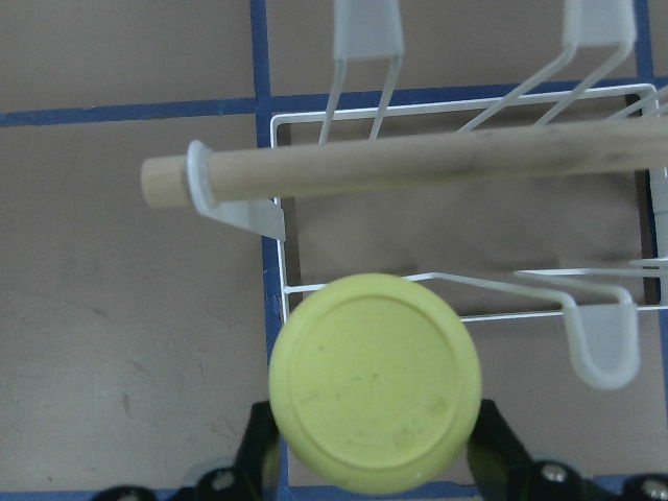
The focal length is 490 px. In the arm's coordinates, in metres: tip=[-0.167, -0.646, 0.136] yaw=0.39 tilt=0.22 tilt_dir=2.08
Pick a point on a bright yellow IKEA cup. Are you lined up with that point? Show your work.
Bright yellow IKEA cup: at (374, 367)
Spot straight below the gripper: (371, 425)
Error right in the picture ≈ 0.000 m
Error up in the picture ≈ 0.022 m
Picture right, in the arm's axes = (cos(yaw), sin(yaw)) = (cos(0.39), sin(0.39)) = (0.925, 0.380)
Picture up, in the arm's axes = (-sin(yaw), cos(yaw)) = (-0.380, 0.925)
Move = error right × picture right + error up × picture up = 0.000 × (0.925, 0.380) + 0.022 × (-0.380, 0.925) = (-0.008, 0.020) m
Goal = tip + move = (-0.167, -0.646) + (-0.008, 0.020) = (-0.175, -0.626) m
Distance to move = √((-0.008)² + 0.020²) = 0.022 m
Lined up (within 0.02 m)? 0.022 ≥ 0.02, so no
